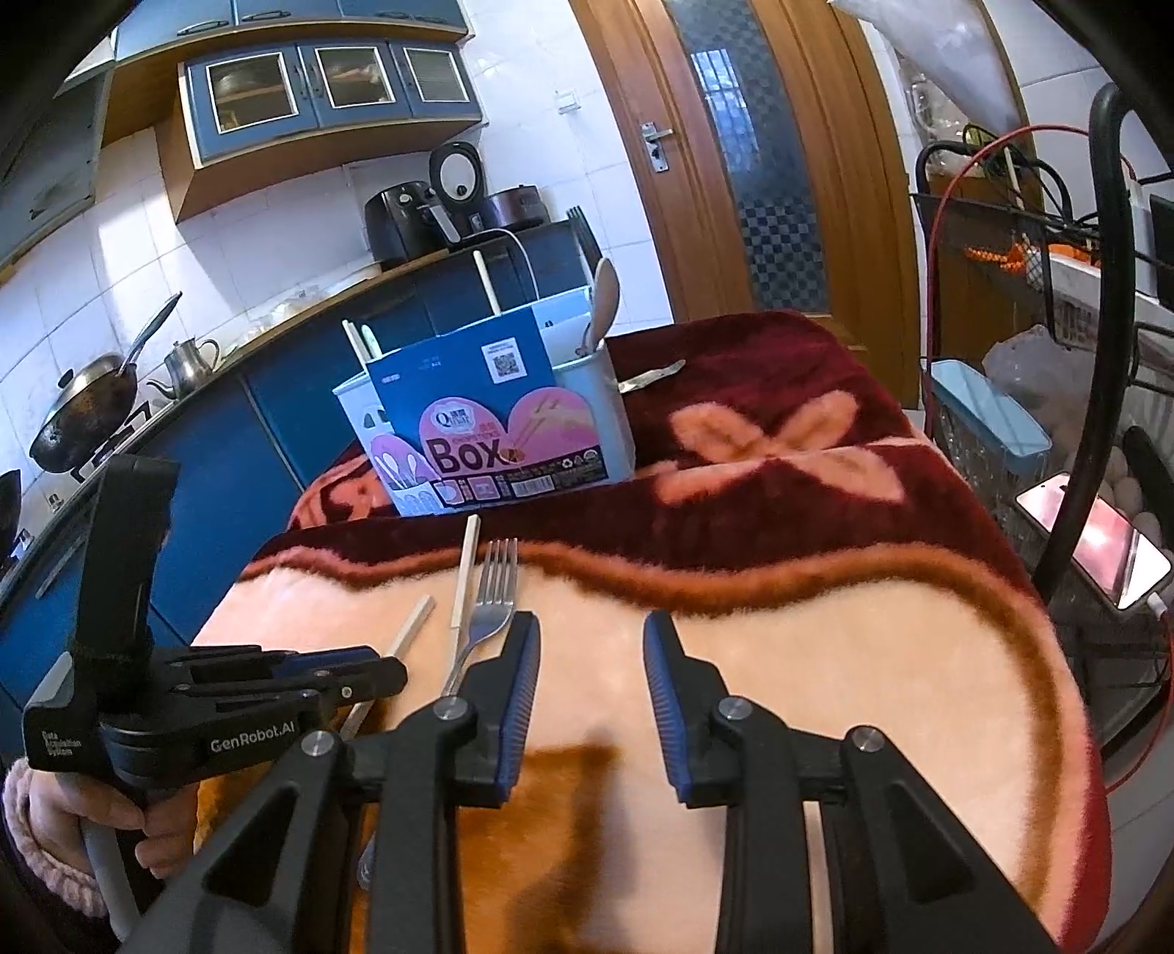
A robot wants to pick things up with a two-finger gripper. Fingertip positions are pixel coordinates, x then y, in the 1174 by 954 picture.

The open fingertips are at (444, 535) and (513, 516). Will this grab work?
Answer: No

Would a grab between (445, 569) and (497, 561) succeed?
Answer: Yes

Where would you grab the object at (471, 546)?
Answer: [[434, 586], [505, 558]]

